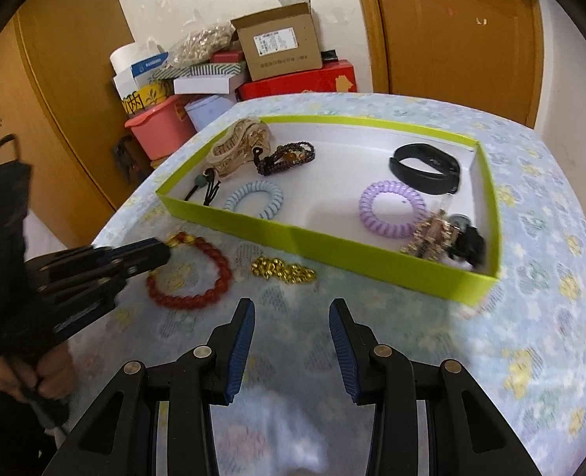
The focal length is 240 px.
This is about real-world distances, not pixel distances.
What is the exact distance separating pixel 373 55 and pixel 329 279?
92.7 cm

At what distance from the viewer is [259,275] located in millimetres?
159

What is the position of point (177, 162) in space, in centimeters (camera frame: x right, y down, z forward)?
(-17.2, -11.5, 32.0)

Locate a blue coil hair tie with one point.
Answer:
(254,198)

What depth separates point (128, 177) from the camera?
0.738 meters

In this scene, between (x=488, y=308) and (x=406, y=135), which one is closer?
(x=488, y=308)

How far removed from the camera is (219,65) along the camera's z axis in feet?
1.948

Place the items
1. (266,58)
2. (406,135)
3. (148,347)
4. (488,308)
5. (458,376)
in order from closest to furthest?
(458,376), (488,308), (148,347), (406,135), (266,58)

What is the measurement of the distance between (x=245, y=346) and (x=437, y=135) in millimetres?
227

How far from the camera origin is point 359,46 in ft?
2.193

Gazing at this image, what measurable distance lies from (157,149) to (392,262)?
3.049ft

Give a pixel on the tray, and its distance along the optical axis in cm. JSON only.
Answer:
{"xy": [331, 240], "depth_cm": 13.0}

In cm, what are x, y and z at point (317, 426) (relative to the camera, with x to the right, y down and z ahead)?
(1.3, 9.3, 9.2)

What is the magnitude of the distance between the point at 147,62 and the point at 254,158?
84.8cm

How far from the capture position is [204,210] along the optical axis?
175 millimetres

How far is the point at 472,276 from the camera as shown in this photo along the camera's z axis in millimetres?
94

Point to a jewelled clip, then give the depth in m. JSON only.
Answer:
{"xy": [432, 237], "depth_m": 0.133}

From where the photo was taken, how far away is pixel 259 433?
9.4 centimetres

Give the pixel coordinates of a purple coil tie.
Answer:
(393, 208)

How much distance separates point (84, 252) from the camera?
139 mm

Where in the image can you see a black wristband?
(425, 166)

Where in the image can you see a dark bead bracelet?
(287,157)

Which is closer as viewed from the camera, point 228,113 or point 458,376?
point 458,376
